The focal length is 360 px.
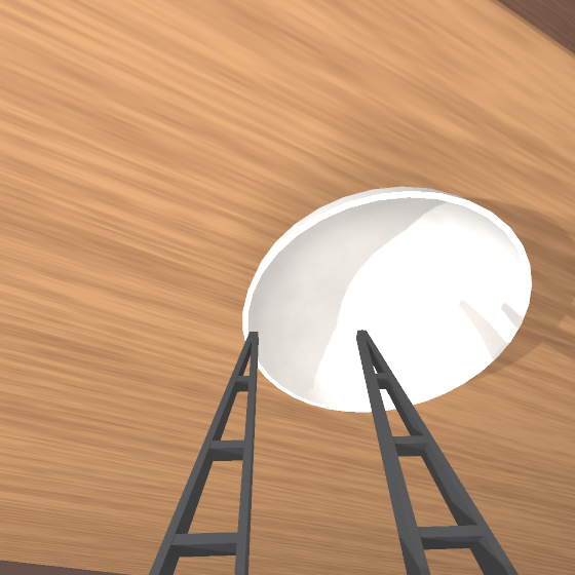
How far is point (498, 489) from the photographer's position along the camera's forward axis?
447 mm

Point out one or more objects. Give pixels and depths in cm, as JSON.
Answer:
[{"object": "bowl", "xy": [392, 288], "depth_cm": 25.6}]

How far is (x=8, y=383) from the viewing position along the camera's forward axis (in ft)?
1.021

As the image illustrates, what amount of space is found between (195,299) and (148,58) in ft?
0.491

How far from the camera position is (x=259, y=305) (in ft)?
0.741

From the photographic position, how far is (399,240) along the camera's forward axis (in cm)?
23.3

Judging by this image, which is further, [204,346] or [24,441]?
[24,441]

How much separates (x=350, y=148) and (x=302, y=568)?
0.672m

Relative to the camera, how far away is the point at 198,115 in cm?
19.1

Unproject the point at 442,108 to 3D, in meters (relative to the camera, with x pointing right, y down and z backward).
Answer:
(0.083, -0.097, -0.192)

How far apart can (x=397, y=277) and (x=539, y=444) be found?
29.9cm

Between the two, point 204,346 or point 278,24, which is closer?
point 278,24

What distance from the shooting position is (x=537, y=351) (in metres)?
0.304

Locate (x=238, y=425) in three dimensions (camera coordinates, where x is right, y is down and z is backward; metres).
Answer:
(-0.049, 0.138, -0.355)

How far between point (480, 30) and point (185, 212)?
182 mm

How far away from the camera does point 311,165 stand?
0.208 metres

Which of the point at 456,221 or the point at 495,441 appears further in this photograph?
the point at 495,441

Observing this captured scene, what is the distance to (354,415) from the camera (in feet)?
1.148
